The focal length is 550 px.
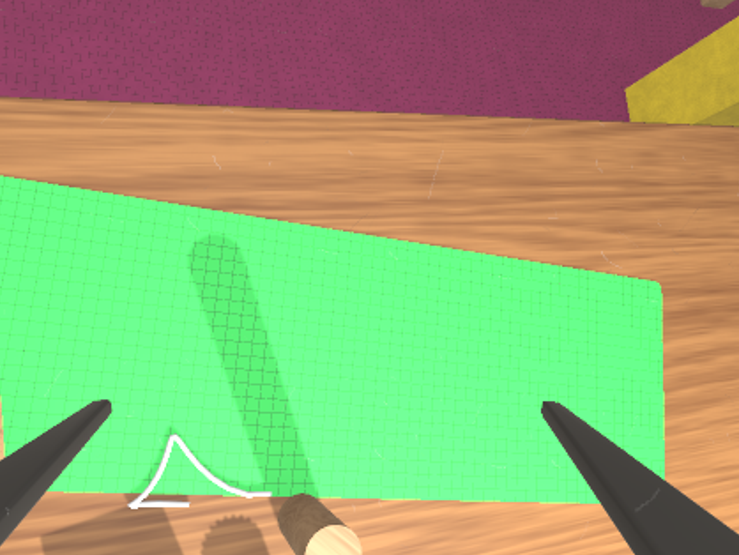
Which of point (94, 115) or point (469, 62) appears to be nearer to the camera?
point (94, 115)

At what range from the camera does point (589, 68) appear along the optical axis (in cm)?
182.9

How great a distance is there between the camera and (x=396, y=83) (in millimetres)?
1583

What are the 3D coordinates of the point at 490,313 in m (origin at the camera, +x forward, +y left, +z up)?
(0.466, -0.101, -0.031)

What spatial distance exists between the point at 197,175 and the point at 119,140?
2.30 inches

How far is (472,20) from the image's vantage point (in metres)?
1.71

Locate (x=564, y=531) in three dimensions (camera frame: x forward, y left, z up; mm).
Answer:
(455, -161, -210)

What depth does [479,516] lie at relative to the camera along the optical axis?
1.419 feet

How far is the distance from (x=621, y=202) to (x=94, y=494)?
504mm

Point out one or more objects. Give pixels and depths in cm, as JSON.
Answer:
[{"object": "cylinder", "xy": [320, 541], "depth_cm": 30.4}]

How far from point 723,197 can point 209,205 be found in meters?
0.51

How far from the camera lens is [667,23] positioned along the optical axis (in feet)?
6.49

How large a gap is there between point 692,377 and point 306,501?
0.38 m

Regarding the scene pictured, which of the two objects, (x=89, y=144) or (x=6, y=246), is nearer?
(x=6, y=246)

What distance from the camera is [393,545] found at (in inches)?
15.99

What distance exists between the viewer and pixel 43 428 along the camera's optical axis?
1.128ft

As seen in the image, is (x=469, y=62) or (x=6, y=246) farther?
(x=469, y=62)

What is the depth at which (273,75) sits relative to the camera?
1.46m
